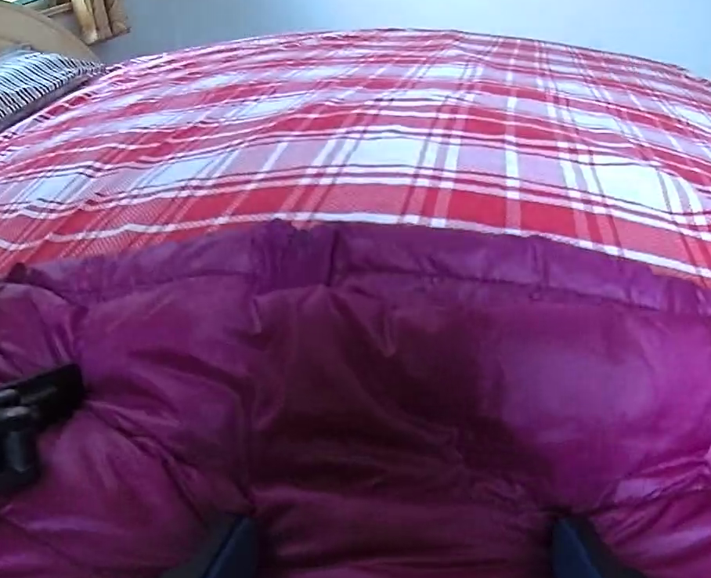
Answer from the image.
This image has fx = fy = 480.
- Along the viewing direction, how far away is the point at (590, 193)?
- 27.3cm
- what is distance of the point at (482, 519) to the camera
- 9.9cm
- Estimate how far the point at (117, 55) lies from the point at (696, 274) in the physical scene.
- 212.8cm
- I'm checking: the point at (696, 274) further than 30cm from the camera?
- no
